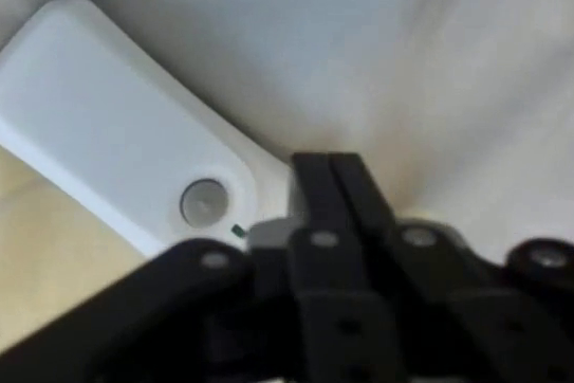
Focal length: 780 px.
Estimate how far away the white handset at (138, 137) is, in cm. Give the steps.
True size ~ 4.4 cm
Edges: (82, 205), (182, 85)
Apparent size = sqrt((182 - 82)**2 + (205 - 85)**2) = 156 px
Distance from the camera = focal length * true size / apparent size = 780 * 4.4 / 156 = 22.0 cm
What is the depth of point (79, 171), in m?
0.218
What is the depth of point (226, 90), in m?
0.242
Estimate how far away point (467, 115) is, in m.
0.266
